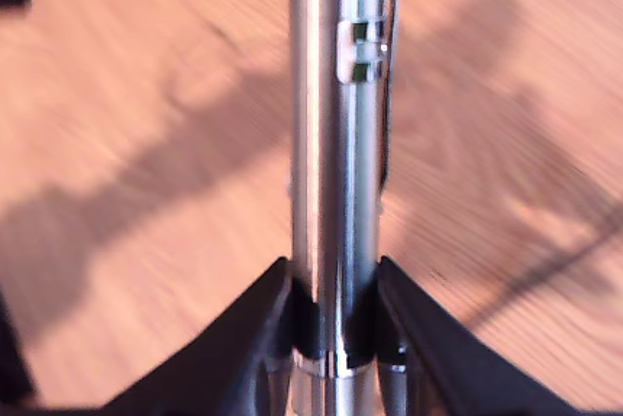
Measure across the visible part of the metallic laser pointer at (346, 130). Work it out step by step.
Actual span ~ 1.7 cm
Endpoints: (292, 131), (387, 130)
Span in pixels = sqrt((387 - 292)**2 + (131 - 130)**2) = 95 px
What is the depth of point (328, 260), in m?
0.115
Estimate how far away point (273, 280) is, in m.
0.118
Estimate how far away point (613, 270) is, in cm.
32.5
